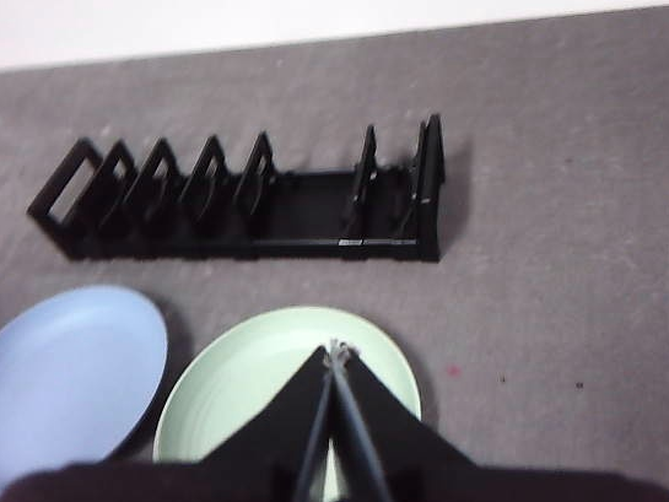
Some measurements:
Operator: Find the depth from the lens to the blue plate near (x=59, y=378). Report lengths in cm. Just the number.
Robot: 51.1
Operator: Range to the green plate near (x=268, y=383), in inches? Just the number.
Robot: 18.2
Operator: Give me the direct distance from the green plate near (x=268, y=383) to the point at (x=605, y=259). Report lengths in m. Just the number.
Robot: 0.302
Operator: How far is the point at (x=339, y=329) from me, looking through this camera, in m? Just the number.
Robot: 0.461
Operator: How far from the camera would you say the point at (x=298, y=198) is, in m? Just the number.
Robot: 0.591
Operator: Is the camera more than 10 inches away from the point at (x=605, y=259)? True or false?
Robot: true
